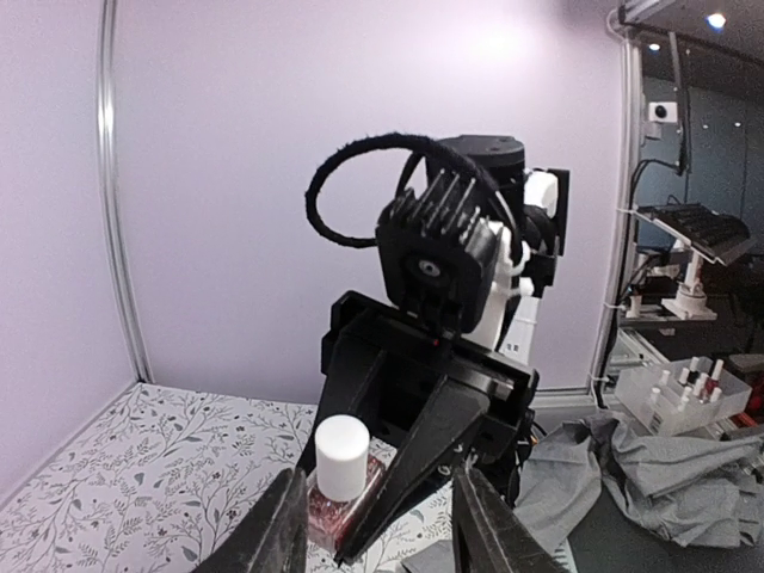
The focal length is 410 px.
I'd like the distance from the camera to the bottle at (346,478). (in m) About 0.109 m from the camera.
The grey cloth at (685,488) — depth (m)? 0.416 m, roughly.
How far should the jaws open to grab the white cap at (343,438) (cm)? 1.4 cm, roughly.
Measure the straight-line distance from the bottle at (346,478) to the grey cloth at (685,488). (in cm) Roughly 59.7 cm in a straight line.
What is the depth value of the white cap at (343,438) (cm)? Roughly 10.8 cm from the viewpoint.
